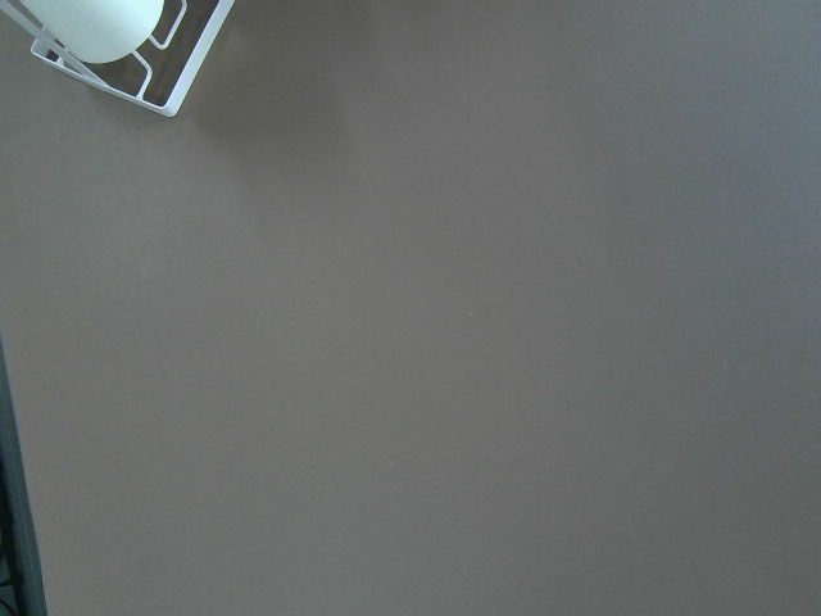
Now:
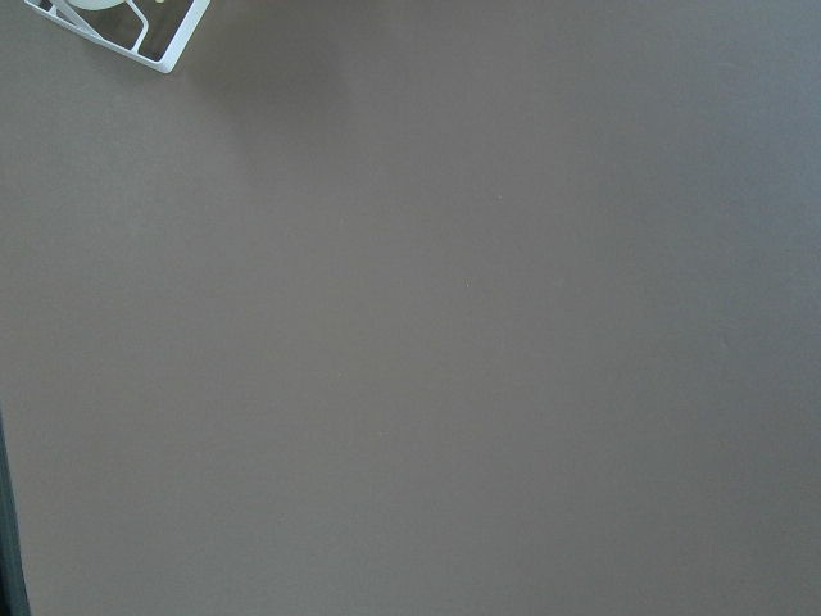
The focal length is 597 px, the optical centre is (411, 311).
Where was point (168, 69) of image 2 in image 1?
[172, 113]
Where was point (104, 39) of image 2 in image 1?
[110, 86]
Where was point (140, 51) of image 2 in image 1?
[145, 98]
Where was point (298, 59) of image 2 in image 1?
[297, 99]
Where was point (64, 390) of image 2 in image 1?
[80, 429]
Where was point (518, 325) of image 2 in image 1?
[522, 351]
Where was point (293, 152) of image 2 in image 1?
[295, 189]
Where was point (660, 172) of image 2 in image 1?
[656, 195]
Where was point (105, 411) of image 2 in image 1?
[120, 448]
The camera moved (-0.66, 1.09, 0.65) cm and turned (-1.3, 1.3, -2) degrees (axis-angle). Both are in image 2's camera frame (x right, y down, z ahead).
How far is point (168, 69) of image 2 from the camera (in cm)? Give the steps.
Match in image 1: (172, 113)
Lens distortion: small
Without the rotation = (172, 113) rotated by (1.3, -1.3, 2) degrees = (162, 87)
Parallax in y = 87 - 69 = 18 px
Pixels from centre = 87 - 311 = -224 px
Depth = (focal length * move down - pixels from centre * move ahead) / parallax = (597 * 1.09 - (-224) * 0.65) / 18 = (650.73 - (-145.6)) / 18 = 796.33 / 18 = 44.2 cm
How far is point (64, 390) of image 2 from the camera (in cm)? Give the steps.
Match in image 1: (80, 429)
Lens distortion: small
Without the rotation = (80, 429) rotated by (1.3, -1.3, 2) degrees = (60, 404)
Parallax in y = 404 - 390 = 14 px
Pixels from centre = 404 - 311 = 93 px
Depth = (focal length * move down - pixels from centre * move ahead) / parallax = (597 * 1.09 - 93 * 0.65) / 14 = (650.73 - 60.45) / 14 = 590.28 / 14 = 42.2 cm
